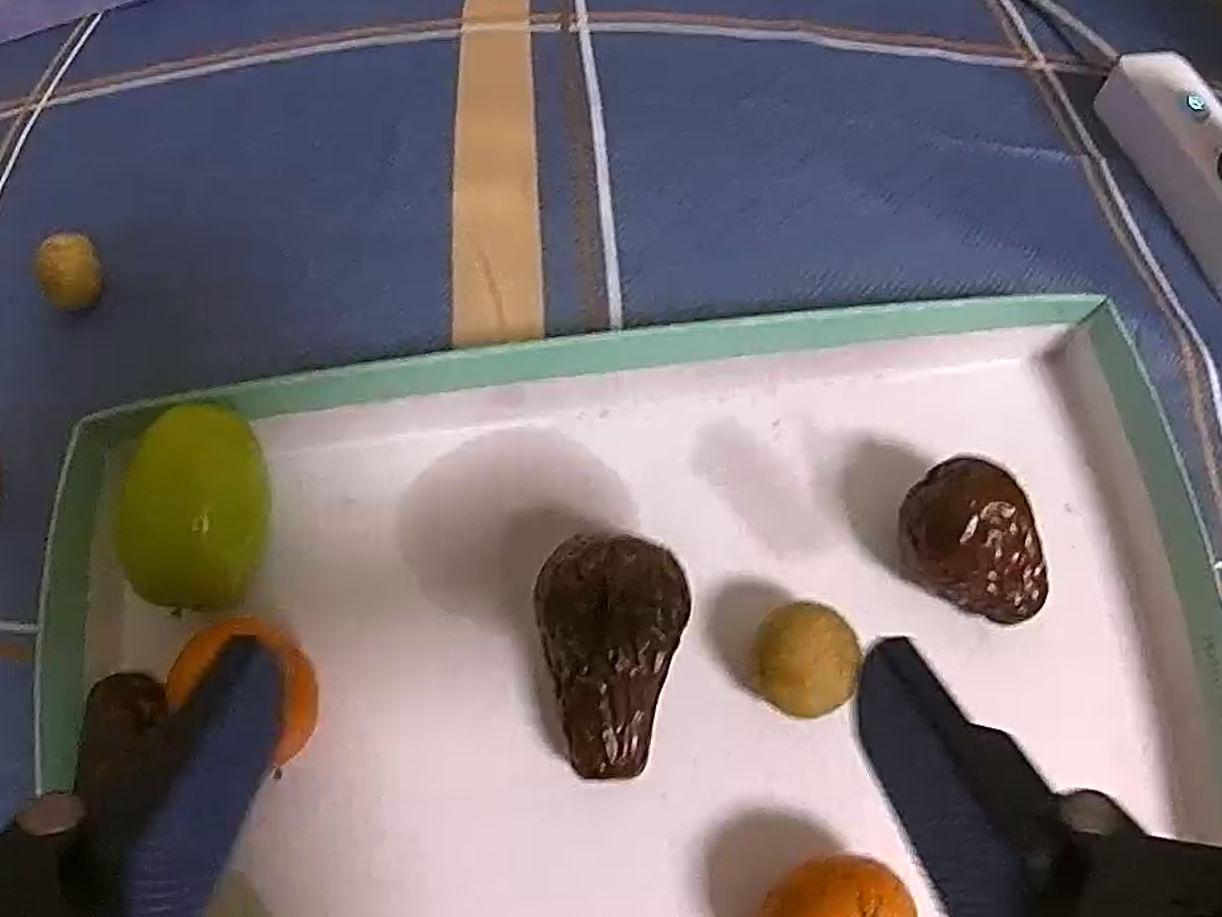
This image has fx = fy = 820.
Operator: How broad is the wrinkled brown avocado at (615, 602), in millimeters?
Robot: Somewhere near 27 mm.
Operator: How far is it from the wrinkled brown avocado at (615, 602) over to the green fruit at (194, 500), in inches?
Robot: The distance is about 3.8 in.
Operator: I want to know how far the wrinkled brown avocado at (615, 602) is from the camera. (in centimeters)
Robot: It's about 16.2 cm away.
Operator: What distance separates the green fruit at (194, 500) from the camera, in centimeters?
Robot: It's about 16.9 cm away.
